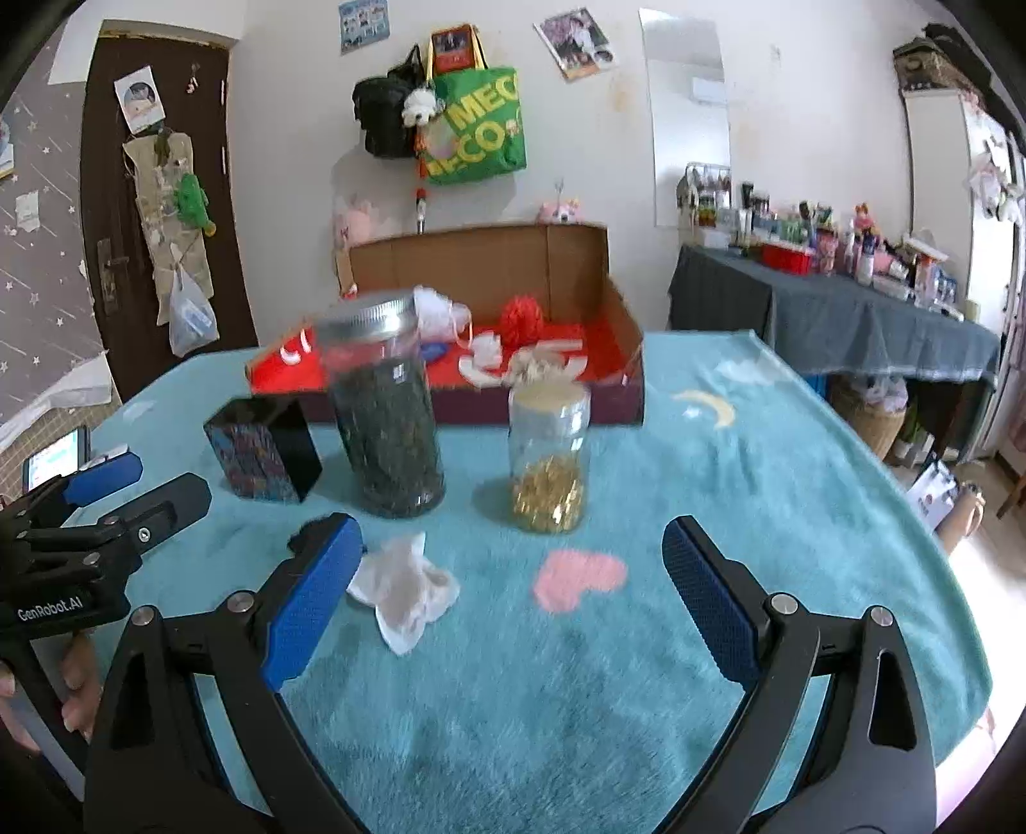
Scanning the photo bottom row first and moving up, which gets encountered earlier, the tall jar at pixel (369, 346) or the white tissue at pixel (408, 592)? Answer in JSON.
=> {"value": "the white tissue"}
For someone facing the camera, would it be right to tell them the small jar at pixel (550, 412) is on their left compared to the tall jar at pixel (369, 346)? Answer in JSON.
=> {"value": "yes"}
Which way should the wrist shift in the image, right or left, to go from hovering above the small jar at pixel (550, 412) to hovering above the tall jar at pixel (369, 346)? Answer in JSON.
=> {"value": "left"}
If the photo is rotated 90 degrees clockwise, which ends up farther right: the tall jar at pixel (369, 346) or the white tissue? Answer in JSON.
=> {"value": "the tall jar"}
